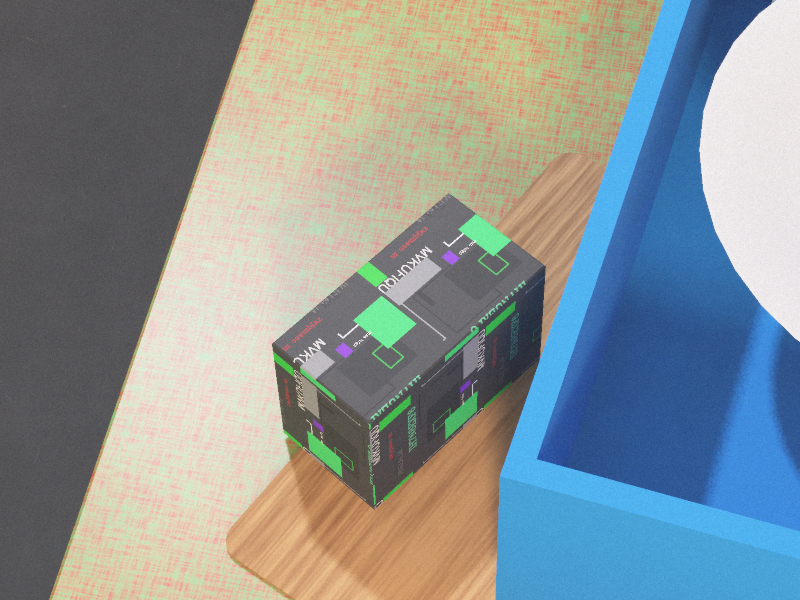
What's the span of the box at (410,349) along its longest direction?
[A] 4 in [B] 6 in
B

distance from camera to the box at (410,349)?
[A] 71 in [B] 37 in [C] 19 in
B

